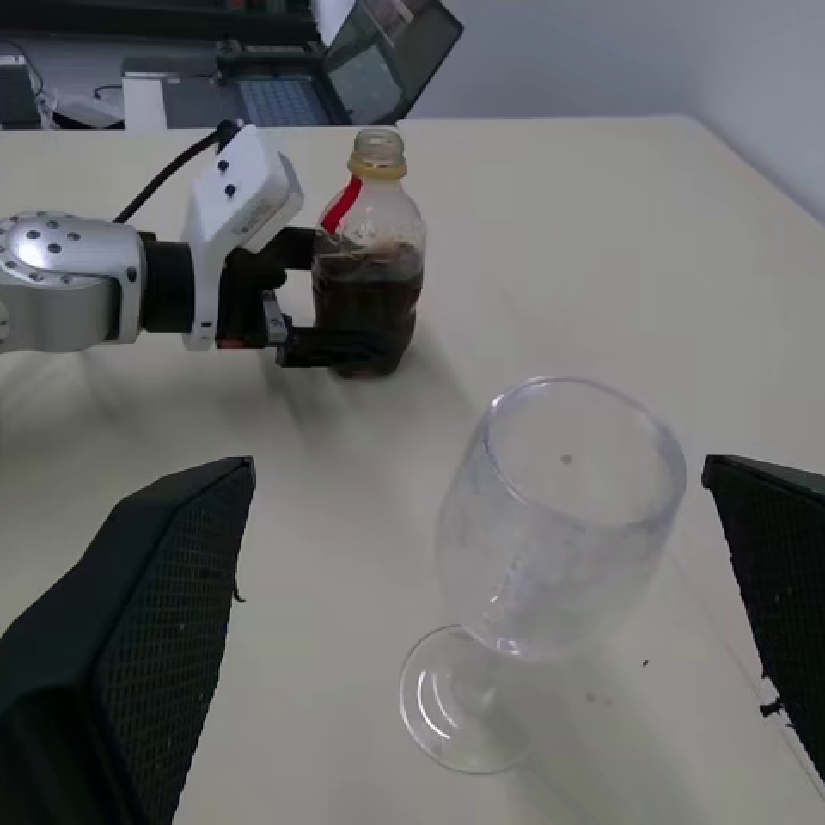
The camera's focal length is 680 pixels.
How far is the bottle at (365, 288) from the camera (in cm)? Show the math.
Real size ≈ 14.7 cm
Edges: (359, 376), (378, 128)
Apparent size = √((378 − 359)² + (376 − 128)²) = 249 px
Distance from the camera = focal length × real size ÷ apparent size = 680 × 14.7 ÷ 249 = 40.1 cm
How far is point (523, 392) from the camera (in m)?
0.20
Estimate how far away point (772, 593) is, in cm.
8.5
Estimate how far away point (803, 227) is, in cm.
67.3
